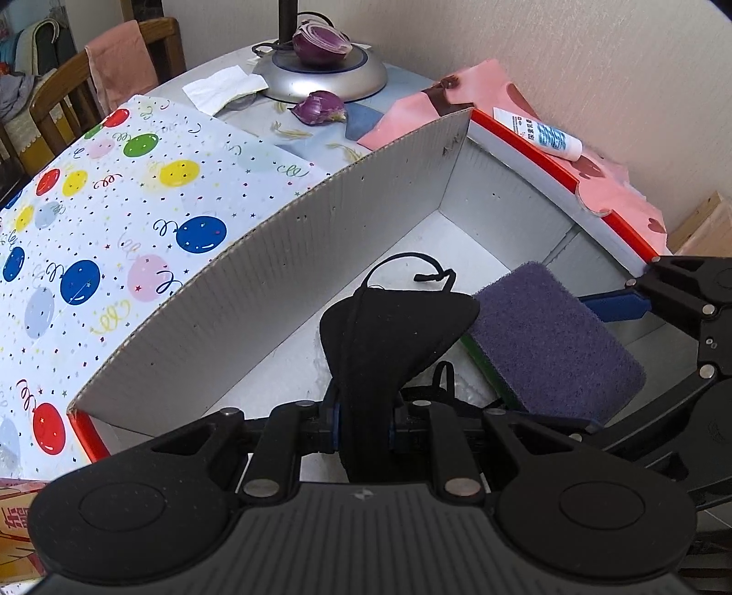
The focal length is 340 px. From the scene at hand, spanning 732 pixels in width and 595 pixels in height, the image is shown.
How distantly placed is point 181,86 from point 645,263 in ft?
1.735

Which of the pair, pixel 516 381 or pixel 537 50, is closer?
pixel 516 381

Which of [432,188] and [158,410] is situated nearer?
[158,410]

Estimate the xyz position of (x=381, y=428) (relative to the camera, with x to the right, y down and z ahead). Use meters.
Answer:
(0.006, 0.039, 0.103)

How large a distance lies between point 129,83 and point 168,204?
0.666m

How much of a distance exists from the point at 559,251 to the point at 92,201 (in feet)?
1.344

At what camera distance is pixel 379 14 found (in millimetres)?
386

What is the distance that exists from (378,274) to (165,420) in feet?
0.541

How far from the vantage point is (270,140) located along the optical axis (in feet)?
0.981

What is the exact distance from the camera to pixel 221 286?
0.415 ft

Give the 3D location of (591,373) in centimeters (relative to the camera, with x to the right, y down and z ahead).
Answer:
(11.2, 3.4, 13.8)

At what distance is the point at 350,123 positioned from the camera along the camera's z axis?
322 millimetres

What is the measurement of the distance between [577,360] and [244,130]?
0.345m

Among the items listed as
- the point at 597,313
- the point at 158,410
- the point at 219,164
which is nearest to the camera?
the point at 158,410

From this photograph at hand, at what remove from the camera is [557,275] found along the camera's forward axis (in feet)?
0.721

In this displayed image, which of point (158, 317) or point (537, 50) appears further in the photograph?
point (537, 50)

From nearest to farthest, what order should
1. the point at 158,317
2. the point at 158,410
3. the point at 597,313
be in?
the point at 158,317, the point at 158,410, the point at 597,313

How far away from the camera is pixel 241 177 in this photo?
27.2 cm

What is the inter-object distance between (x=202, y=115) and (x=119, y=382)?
1.077ft

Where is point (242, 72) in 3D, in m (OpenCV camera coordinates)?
(-0.159, -0.306, 0.357)

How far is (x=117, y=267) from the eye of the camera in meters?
0.222

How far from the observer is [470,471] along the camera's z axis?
61mm

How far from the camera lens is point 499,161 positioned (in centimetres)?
19.7
